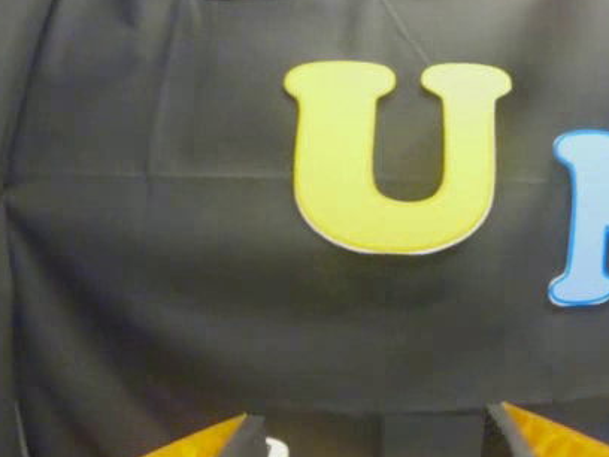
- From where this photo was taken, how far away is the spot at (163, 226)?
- About 0.744 metres.
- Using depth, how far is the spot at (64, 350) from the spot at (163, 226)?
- It's about 0.331 metres.
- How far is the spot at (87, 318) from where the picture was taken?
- 0.769 metres.
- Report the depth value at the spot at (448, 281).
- Roughly 0.690 metres.
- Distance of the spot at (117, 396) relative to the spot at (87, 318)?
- 0.169 metres
